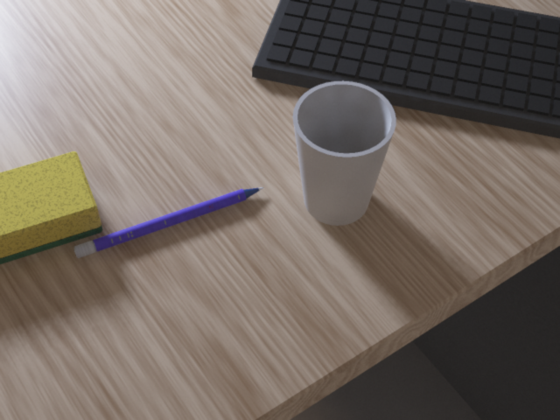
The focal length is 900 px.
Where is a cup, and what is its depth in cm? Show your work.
Location: (341, 130)
Opposite edges: (311, 215), (356, 83)
Size in the image = sqrt((356 - 311)^2 + (215 - 83)^2) = 139 px
Actual size ≈ 10.0 cm
Depth = focal length * actual size / size in the image = 900 * 10.0 / 139 = 64.7 cm
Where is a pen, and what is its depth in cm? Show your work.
Location: (164, 221)
Opposite edges: (74, 252), (262, 187)
Size in the image = sqrt((262 - 74)^2 + (252 - 187)^2) = 199 px
Actual size ≈ 14.2 cm
Depth = focal length * actual size / size in the image = 900 * 14.2 / 199 = 64.2 cm
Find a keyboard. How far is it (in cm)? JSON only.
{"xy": [424, 56], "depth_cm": 73.0}
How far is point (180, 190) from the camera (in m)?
0.66
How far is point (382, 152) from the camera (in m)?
0.59
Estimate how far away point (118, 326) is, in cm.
59.4
